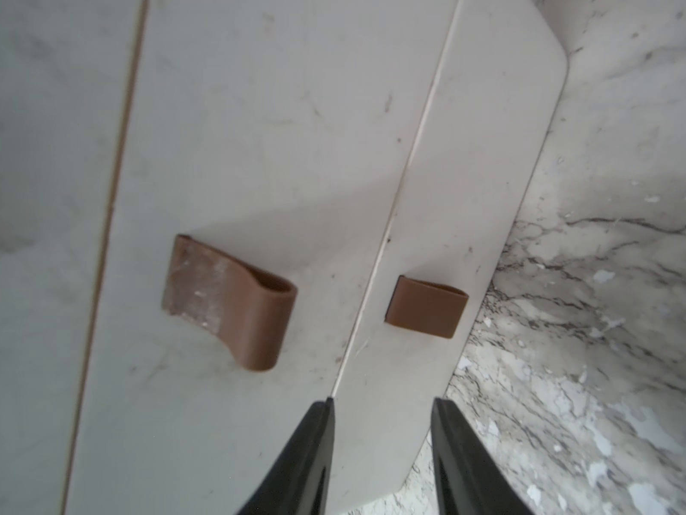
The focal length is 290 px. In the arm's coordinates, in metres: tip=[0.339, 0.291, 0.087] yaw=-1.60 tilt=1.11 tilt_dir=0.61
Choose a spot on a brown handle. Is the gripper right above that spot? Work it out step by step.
Brown handle: at (428, 306)
Spot straight below the gripper: (497, 402)
Gap right in the picture ≈ 0.001 m
Gap up in the picture ≈ 0.038 m
Picture right, in the arm's axes = (cos(yaw), sin(yaw)) = (cos(-1.60), sin(-1.60)) = (-0.029, -1.000)
Picture up, in the arm's axes = (-sin(yaw), cos(yaw)) = (1.000, -0.029)
Move = gap right × picture right + gap up × picture up = 0.001 × (-0.029, -1.000) + 0.038 × (1.000, -0.029) = (0.038, -0.002) m
Goal = tip + move = (0.339, 0.291) + (0.038, -0.002) = (0.377, 0.289) m
Distance to move = √(0.038² + (-0.002)²) = 0.038 m
Lined up (within 0.02 m)? 0.038 ≥ 0.02, so no
